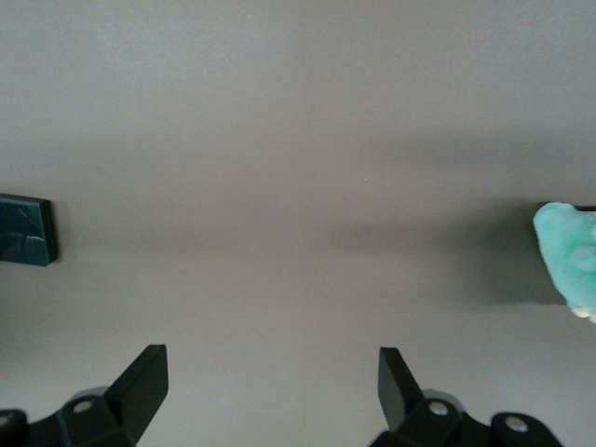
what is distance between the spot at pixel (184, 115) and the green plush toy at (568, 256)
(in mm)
401 mm.
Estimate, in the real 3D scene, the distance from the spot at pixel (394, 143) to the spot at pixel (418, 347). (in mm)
264 mm.
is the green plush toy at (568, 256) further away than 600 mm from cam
No.
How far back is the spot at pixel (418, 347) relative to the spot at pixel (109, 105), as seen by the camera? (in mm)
83 mm.
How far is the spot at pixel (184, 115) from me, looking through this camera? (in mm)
376 mm.
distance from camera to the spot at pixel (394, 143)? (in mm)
372 mm.
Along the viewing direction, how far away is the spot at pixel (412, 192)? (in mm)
389 mm.
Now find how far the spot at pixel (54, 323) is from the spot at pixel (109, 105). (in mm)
316 mm.
